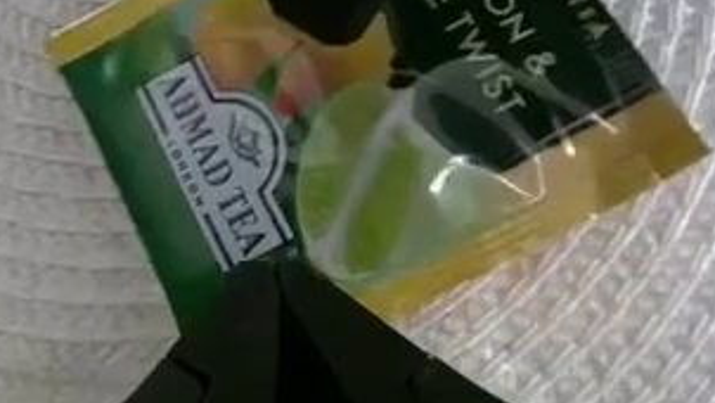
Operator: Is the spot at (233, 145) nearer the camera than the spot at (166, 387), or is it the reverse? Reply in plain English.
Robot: When the spot at (233, 145) and the spot at (166, 387) are compared by distance to the camera, the closer is the spot at (166, 387).
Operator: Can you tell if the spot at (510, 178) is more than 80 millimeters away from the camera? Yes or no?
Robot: Yes.
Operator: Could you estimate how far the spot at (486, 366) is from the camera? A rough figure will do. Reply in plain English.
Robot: The camera is separated from the spot at (486, 366) by 113 millimeters.
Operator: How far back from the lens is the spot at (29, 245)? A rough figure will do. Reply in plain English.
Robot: The spot at (29, 245) sits 112 millimeters from the camera.
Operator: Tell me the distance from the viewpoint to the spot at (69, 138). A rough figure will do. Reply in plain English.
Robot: The spot at (69, 138) has a depth from the camera of 118 millimeters.
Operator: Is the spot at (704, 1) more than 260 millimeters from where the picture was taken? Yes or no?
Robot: No.
